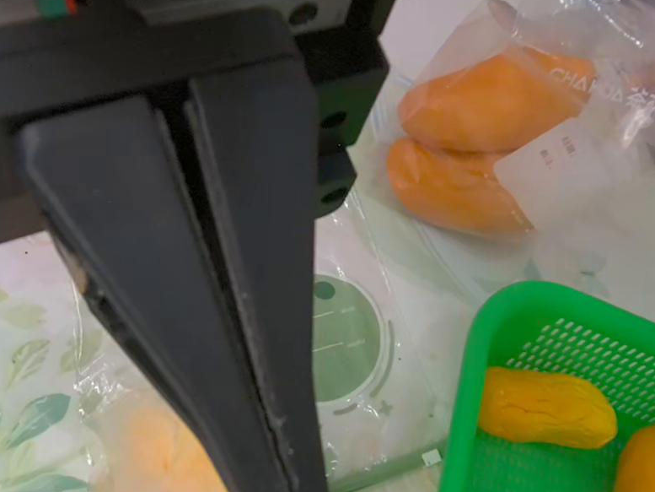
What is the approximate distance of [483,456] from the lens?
1.429ft

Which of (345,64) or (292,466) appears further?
(345,64)

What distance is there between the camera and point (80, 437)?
37.7 centimetres

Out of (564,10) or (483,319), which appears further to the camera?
(483,319)

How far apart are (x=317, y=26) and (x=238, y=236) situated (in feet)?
0.160

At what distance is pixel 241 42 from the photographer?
0.302ft

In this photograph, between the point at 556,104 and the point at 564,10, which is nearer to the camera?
the point at 564,10

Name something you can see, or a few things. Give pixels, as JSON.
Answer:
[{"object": "green basket", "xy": [440, 479]}]

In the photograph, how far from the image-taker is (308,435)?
0.295 feet

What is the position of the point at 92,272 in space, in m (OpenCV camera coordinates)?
(-0.035, 0.004, 0.083)

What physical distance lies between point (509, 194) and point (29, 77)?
16.14 inches

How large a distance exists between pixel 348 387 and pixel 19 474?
0.239 meters

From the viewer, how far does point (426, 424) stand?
43.8cm

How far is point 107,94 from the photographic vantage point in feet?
0.275

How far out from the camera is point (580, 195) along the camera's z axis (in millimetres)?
415

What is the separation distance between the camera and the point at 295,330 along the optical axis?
9.1cm

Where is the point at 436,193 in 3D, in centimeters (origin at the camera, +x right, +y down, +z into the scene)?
(9.0, -3.8, 48.7)

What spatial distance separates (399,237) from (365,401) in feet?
0.464
